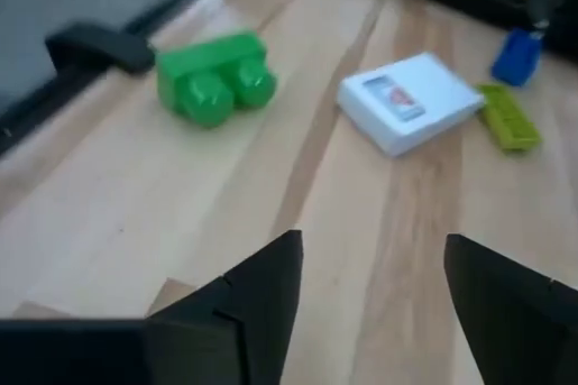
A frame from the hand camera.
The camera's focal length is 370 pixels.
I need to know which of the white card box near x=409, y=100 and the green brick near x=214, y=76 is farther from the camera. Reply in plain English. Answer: For the white card box near x=409, y=100 versus the green brick near x=214, y=76, the deeper object is the white card box.
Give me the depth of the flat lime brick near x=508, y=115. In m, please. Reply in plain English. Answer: The estimated depth of the flat lime brick near x=508, y=115 from the camera is 0.283 metres.
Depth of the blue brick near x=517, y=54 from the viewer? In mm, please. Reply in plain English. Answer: In this image, the depth of the blue brick near x=517, y=54 is roughly 330 millimetres.
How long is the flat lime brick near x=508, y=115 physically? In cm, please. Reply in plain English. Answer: The length of the flat lime brick near x=508, y=115 is about 6.7 centimetres.
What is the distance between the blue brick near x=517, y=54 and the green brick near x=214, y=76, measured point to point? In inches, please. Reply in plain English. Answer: A straight line from the blue brick near x=517, y=54 to the green brick near x=214, y=76 would be 10.6 inches long.
